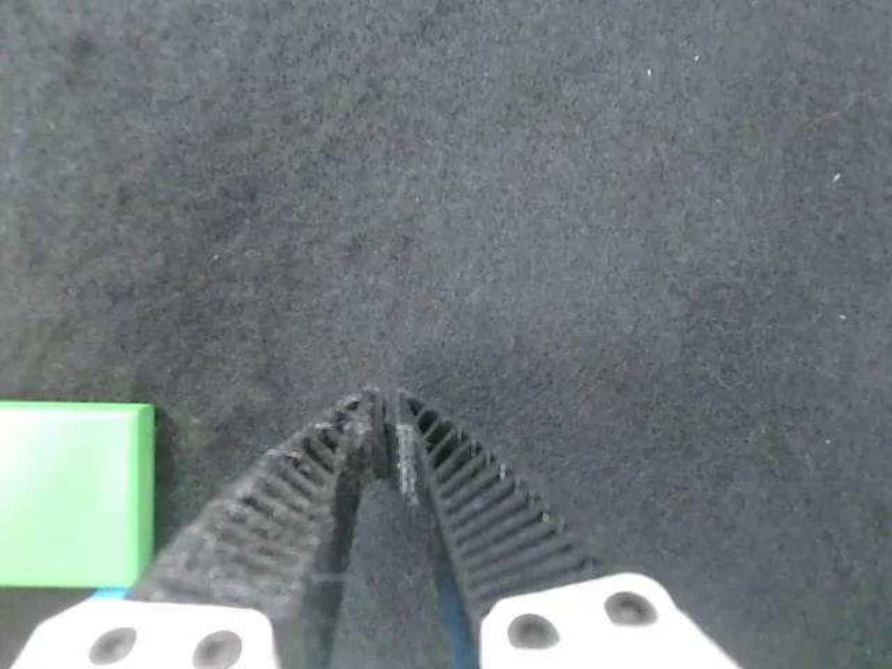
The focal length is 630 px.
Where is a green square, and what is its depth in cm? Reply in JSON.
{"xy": [75, 460], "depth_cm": 12.0}
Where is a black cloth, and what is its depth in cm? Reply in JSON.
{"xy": [590, 223], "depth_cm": 13.6}
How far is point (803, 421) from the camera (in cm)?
14.0
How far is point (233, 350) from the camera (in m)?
0.133
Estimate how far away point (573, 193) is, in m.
0.135
